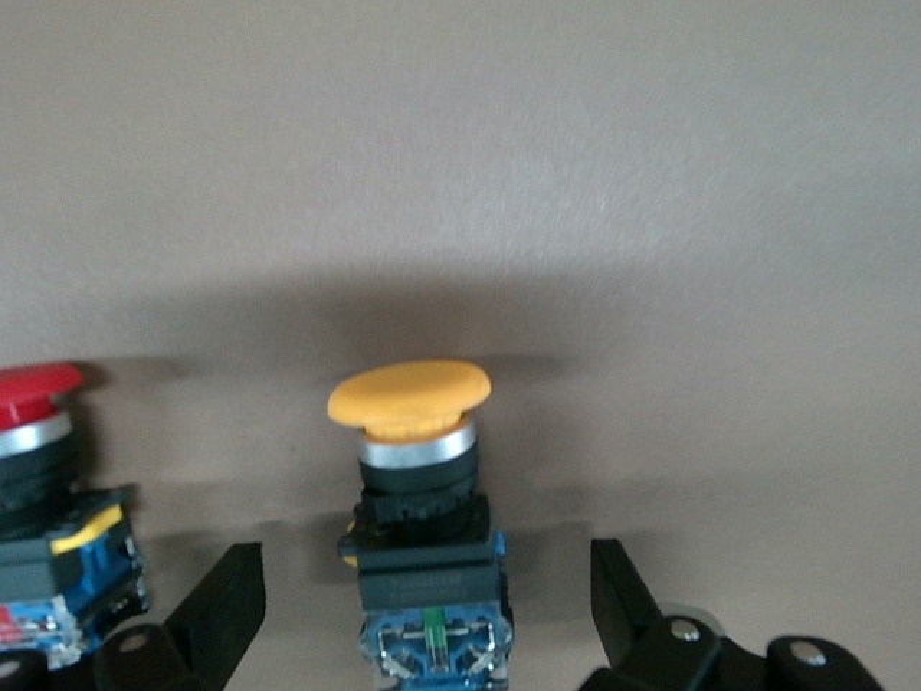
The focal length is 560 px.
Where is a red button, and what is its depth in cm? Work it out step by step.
Position in the image: (26, 387)
Edges: (37, 366), (42, 419)
Size in the image = √((42 − 37)² + (419 − 366)²) = 53 px
True size ≈ 1.3 cm
Distance from the camera = focal length × true size / size in the image = 560 × 1.3 / 53 = 13.7 cm
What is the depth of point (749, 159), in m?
0.145
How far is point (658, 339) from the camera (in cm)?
15.2
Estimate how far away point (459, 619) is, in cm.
13.4
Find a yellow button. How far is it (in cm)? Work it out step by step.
Position in the image: (407, 402)
Edges: (333, 419), (489, 384)
Size in the image = √((489 − 333)² + (419 − 384)²) = 160 px
True size ≈ 3.8 cm
Distance from the camera = focal length × true size / size in the image = 560 × 3.8 / 160 = 13.3 cm
